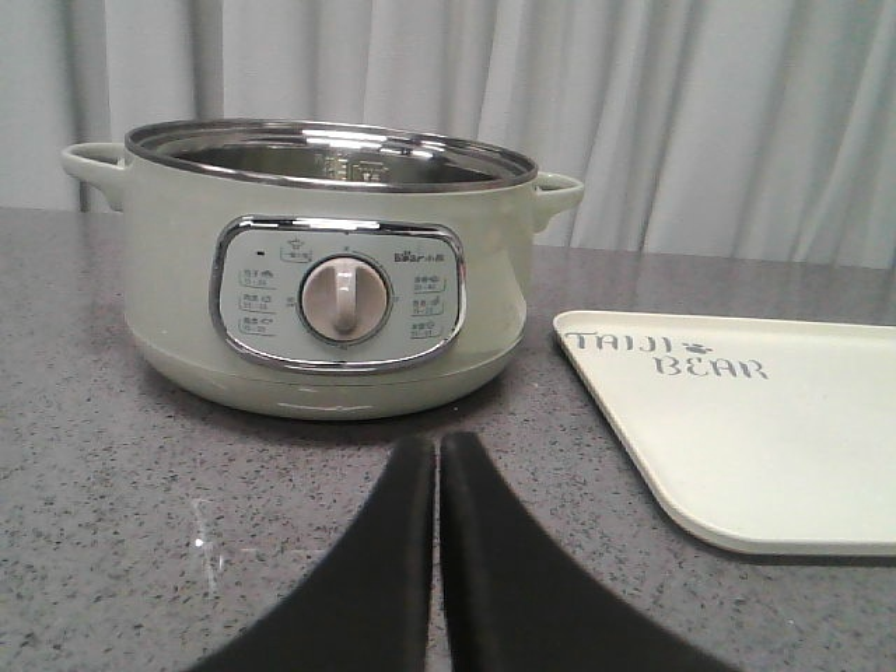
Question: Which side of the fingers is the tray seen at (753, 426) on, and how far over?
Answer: 19.0cm to the right

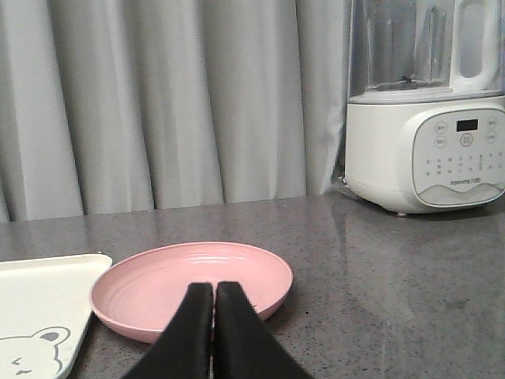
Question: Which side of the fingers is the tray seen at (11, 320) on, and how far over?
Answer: 19.4cm to the left

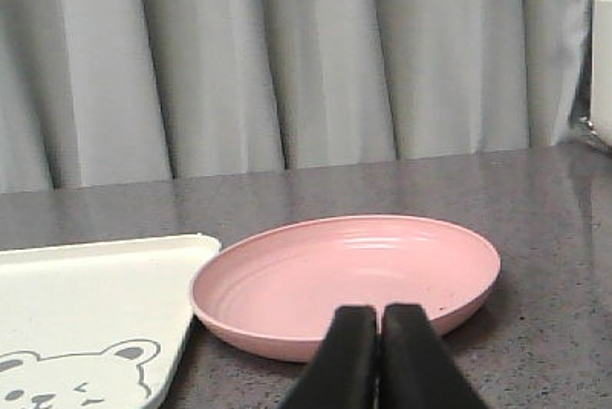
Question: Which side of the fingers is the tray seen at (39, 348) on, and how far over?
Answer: 20.2cm to the left

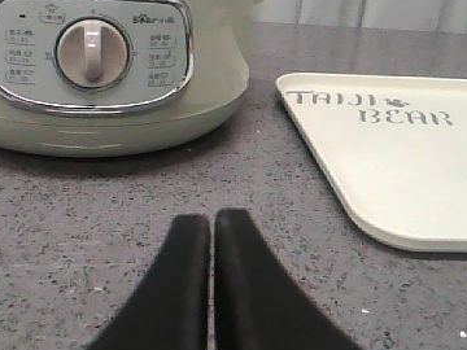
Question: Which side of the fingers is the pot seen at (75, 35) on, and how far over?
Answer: 6.7cm to the left

